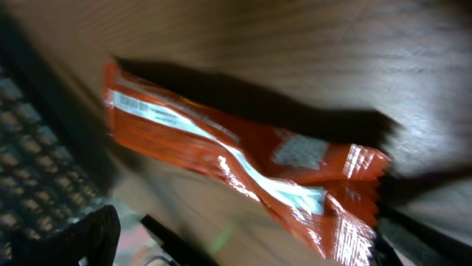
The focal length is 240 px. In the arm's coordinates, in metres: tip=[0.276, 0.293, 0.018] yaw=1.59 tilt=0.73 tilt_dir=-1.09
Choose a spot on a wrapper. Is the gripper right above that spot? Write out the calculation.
Wrapper: at (308, 176)
Spot straight below the gripper: (257, 192)
Gap right in the picture ≈ 0.017 m
Gap up in the picture ≈ 0.020 m
Picture right, in the arm's axes = (cos(yaw), sin(yaw)) = (cos(1.59), sin(1.59)) = (-0.019, 1.000)
Picture up, in the arm's axes = (-sin(yaw), cos(yaw)) = (-1.000, -0.019)
Move = gap right * picture right + gap up * picture up = 0.017 * (-0.019, 1.000) + 0.020 * (-1.000, -0.019) = (-0.020, 0.017) m
Target = tip + move = (0.276, 0.293) + (-0.020, 0.017) = (0.256, 0.310) m
Distance to move = sqrt((-0.020)^2 + 0.017^2) = 0.026 m
Lined up (within 0.02 m)? 0.026 >= 0.02, so no
